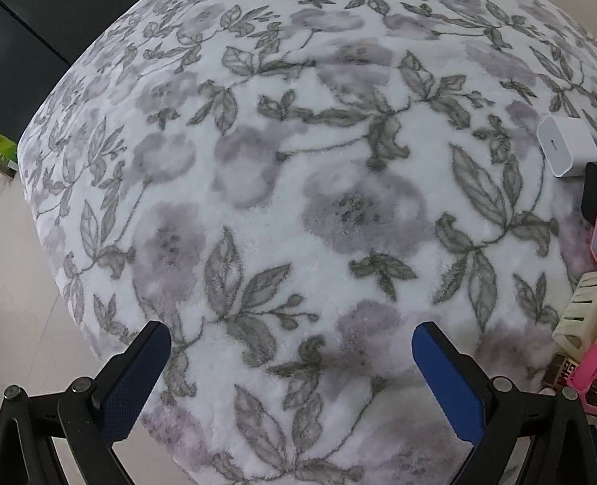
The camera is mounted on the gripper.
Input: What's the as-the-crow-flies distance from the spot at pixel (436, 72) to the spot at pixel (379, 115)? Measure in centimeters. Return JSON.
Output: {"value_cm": 6.9}
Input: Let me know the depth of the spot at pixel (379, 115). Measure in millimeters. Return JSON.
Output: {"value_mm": 168}
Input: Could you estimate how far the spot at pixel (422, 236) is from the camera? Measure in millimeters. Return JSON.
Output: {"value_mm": 147}
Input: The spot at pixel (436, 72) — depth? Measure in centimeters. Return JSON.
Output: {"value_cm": 16.9}
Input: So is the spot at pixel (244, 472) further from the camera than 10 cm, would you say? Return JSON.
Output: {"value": true}
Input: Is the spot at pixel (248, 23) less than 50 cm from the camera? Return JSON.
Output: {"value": true}
